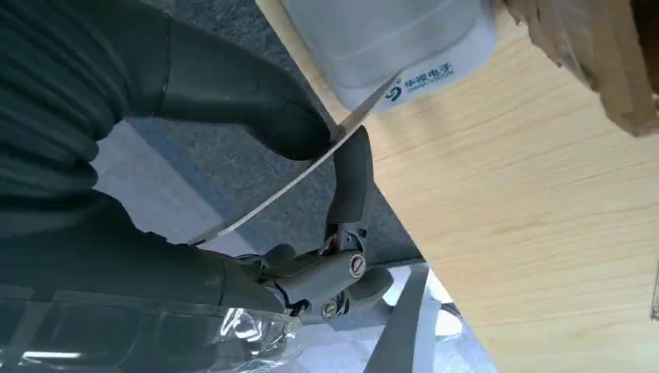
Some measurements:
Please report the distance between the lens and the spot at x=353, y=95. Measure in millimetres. 199 mm.
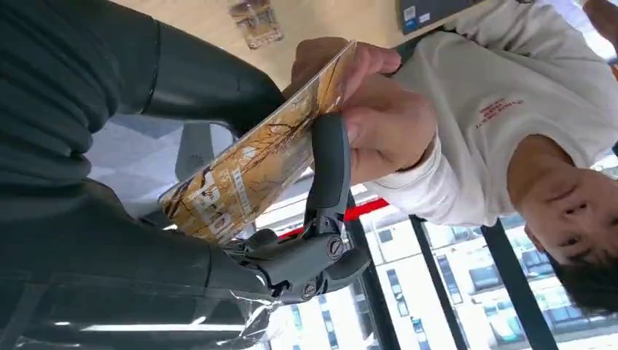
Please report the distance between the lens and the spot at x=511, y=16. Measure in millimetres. 532 mm.
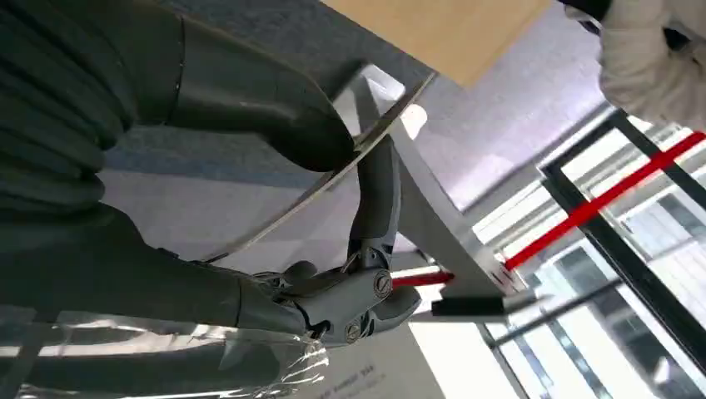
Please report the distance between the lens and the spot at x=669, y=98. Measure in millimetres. 701 mm.
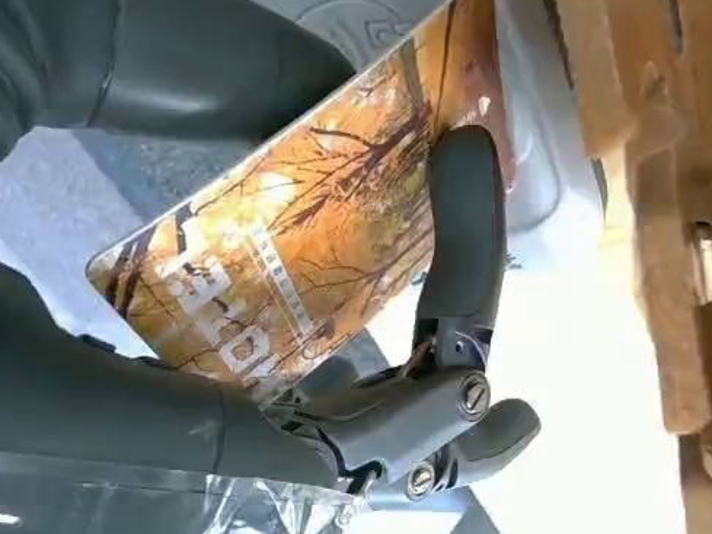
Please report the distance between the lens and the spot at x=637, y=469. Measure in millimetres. 223 mm.
